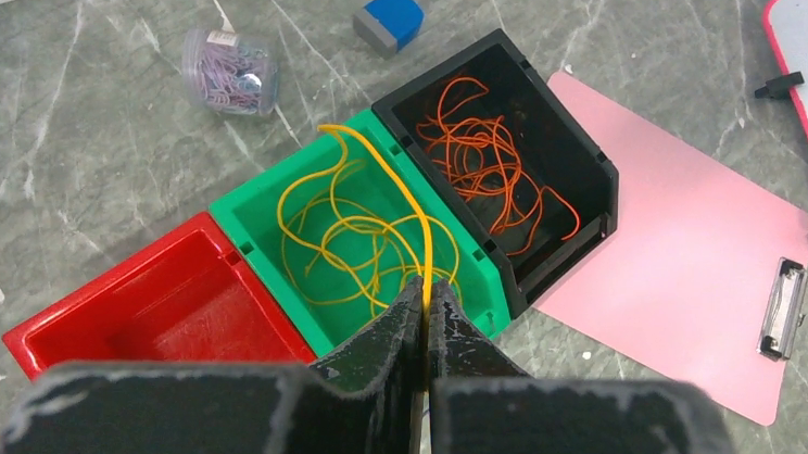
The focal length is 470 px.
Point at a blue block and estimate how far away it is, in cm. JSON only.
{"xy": [388, 20], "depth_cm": 39.8}
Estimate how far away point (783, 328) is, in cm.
42.6
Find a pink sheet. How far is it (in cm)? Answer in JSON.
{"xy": [666, 292], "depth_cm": 41.7}
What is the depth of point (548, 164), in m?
0.39
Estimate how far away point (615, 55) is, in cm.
46.6
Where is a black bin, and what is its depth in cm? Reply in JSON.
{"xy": [567, 166], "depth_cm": 37.2}
